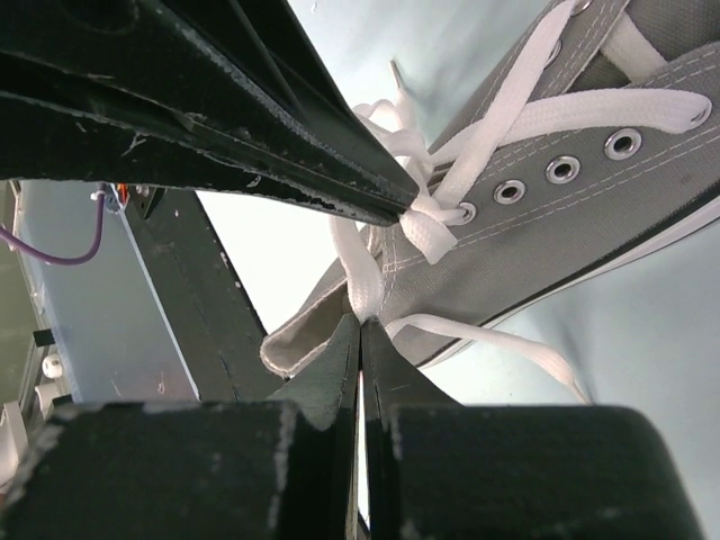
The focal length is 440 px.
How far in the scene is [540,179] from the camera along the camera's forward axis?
0.443 ft

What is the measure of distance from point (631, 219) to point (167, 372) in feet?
1.418

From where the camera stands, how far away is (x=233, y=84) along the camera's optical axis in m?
0.079

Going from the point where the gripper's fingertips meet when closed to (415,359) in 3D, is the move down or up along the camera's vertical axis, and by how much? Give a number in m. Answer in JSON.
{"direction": "down", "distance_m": 0.023}

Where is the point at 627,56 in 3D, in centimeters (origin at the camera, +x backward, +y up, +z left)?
(-12.3, 6.1, -7.4)

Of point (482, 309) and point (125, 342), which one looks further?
point (125, 342)

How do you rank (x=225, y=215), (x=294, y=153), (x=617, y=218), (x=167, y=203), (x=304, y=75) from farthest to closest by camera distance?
1. (x=167, y=203)
2. (x=225, y=215)
3. (x=617, y=218)
4. (x=304, y=75)
5. (x=294, y=153)

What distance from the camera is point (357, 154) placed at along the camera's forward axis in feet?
0.344

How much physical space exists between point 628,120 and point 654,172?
0.079 ft

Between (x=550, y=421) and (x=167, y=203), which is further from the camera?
(x=167, y=203)

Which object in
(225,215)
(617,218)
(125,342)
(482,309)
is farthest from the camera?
(125,342)

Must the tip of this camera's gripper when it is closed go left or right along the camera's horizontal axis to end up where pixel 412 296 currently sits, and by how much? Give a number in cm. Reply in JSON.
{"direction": "right", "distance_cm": 1.9}

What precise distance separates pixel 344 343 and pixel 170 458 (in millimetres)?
82

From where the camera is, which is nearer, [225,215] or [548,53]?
[548,53]

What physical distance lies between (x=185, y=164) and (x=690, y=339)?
175 millimetres

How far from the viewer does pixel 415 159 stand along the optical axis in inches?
5.40

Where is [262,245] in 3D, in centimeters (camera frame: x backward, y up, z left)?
(-32.2, 1.9, 7.5)

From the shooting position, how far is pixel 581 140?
12.5 centimetres

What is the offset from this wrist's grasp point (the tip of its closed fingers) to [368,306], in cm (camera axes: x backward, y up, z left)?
(1.5, 0.6, -0.2)

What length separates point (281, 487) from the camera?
33mm

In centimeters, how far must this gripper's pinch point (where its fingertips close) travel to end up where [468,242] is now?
4.7

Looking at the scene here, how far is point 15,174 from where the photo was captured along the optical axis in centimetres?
7.8

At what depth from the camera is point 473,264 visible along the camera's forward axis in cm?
15.9

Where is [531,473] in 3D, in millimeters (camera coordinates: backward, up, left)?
(-31, -14, -12)

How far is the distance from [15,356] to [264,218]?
0.911 meters

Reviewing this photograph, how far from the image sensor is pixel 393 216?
4.79 inches
